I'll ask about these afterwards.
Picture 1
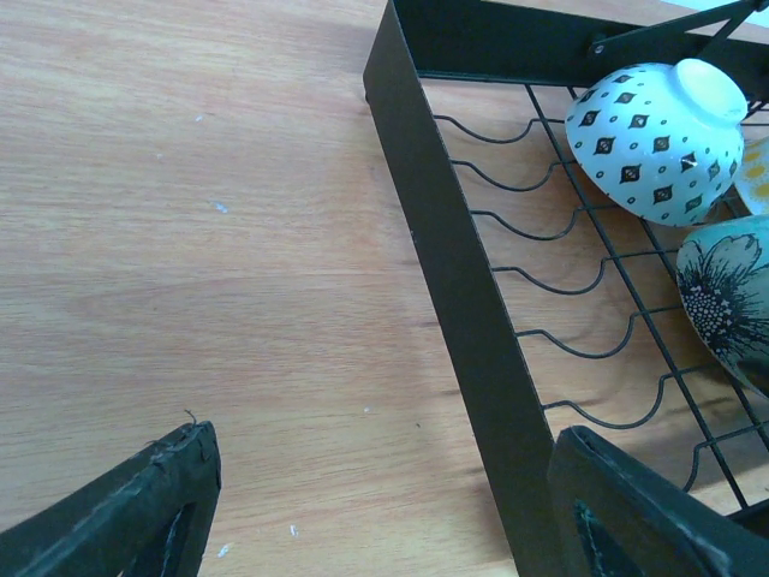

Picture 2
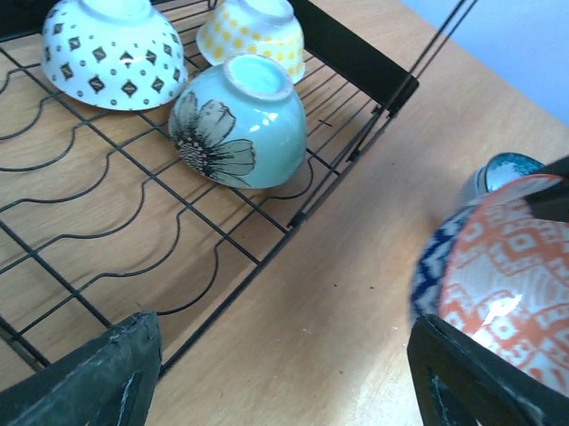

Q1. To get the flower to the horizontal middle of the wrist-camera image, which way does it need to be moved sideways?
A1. right

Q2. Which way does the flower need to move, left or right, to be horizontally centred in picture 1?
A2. left

